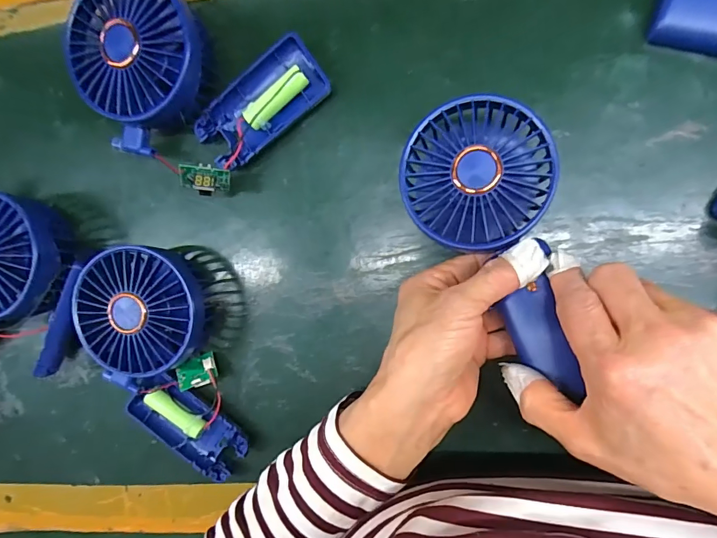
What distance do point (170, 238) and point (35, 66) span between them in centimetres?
16.2

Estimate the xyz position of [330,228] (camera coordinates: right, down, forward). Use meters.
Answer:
(-0.019, -0.027, 0.304)

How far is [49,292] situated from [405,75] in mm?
290

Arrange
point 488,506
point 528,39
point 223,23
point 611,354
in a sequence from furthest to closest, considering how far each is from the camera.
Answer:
point 223,23
point 528,39
point 488,506
point 611,354

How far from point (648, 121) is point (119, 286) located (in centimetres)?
35.6

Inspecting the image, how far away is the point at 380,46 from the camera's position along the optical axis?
301 mm

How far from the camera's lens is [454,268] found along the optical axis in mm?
252

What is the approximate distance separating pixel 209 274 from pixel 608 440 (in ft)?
0.92

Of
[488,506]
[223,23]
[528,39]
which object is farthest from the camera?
[223,23]

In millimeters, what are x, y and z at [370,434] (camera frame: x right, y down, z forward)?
(7, 87, 218)

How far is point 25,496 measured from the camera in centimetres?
35.9

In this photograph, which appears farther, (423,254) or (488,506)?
(423,254)

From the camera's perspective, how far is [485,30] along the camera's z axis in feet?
0.95

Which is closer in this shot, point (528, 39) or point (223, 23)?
point (528, 39)

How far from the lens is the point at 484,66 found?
292 mm

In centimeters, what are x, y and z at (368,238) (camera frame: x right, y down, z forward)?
(0.8, -2.0, 30.1)

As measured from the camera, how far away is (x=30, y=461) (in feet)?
1.18

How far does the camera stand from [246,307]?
12.71 inches

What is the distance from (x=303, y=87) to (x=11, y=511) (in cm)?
41.8

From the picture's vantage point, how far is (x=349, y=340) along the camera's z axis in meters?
0.30

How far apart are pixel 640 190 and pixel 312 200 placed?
0.702 feet

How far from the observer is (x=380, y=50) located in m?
0.30
